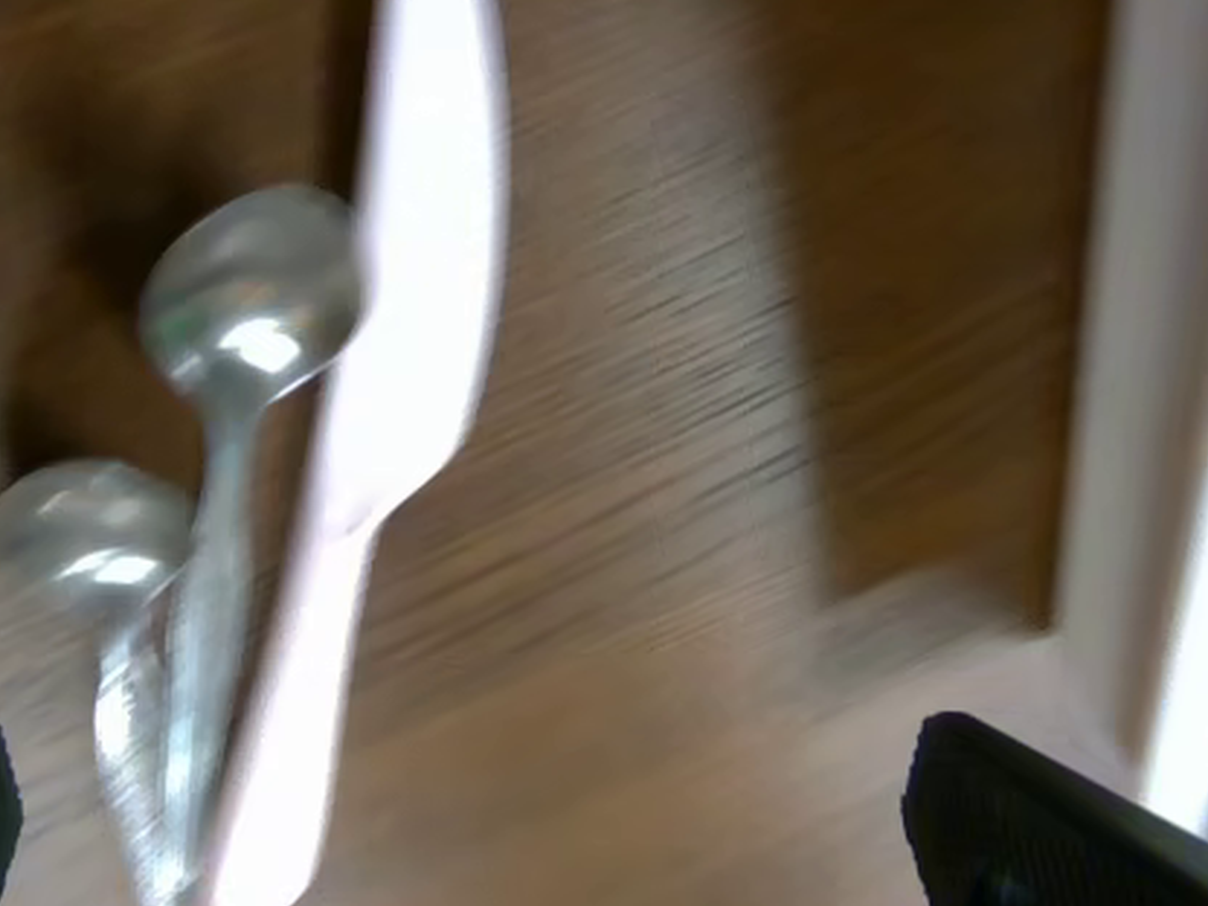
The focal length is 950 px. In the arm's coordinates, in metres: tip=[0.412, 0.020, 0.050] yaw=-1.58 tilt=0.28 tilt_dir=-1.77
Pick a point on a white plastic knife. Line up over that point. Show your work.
White plastic knife: pixel (402, 387)
Spot straight below the gripper: (356, 468)
Error right in the image: about 0.007 m
Error up in the image: about 0.013 m
Image right, in the arm's axes = (cos(yaw), sin(yaw)) = (cos(-1.58), sin(-1.58)) = (-0.009, -1.000)
Image up, in the arm's axes = (-sin(yaw), cos(yaw)) = (1.000, -0.009)
Move = error right * image right + error up * image up = 0.007 * (-0.009, -1.000) + 0.013 * (1.000, -0.009) = (0.013, -0.007) m
Goal = tip + move = (0.412, 0.020) + (0.013, -0.007) = (0.425, 0.013) m
Length of the move = sqrt(0.013^2 + (-0.007)^2) = 0.015 m
Lined up already (within 0.02 m)? 0.015 < 0.02, so yes
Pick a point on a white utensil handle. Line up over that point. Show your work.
White utensil handle: pixel (280, 770)
Spot straight below the gripper: (356, 468)
Error right in the image: about -0.017 m
Error up in the image: about -0.063 m
Image right, in the arm's axes = (cos(yaw), sin(yaw)) = (cos(-1.58), sin(-1.58)) = (-0.009, -1.000)
Image up, in the arm's axes = (-sin(yaw), cos(yaw)) = (1.000, -0.009)
Move = error right * image right + error up * image up = -0.017 * (-0.009, -1.000) + (-0.063) * (1.000, -0.009) = (-0.063, 0.018) m
Goal = tip + move = (0.412, 0.020) + (-0.063, 0.018) = (0.349, 0.038) m
Length of the move = sqrt((-0.063)^2 + 0.018^2) = 0.066 m
Lined up already (within 0.02 m)? 0.066 >= 0.02, so no
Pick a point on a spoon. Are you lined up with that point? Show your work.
Spoon: pixel (254, 286)
Spot straight below the gripper: (356, 468)
Error right in the image: about -0.013 m
Error up in the image: about 0.036 m
Image right, in the arm's axes = (cos(yaw), sin(yaw)) = (cos(-1.58), sin(-1.58)) = (-0.009, -1.000)
Image up, in the arm's axes = (-sin(yaw), cos(yaw)) = (1.000, -0.009)
Move = error right * image right + error up * image up = -0.013 * (-0.009, -1.000) + 0.036 * (1.000, -0.009) = (0.036, 0.013) m
Goal = tip + move = (0.412, 0.020) + (0.036, 0.013) = (0.448, 0.033) m
Length of the move = sqrt(0.036^2 + 0.013^2) = 0.038 m
Lined up (within 0.02 m)? 0.038 >= 0.02, so no
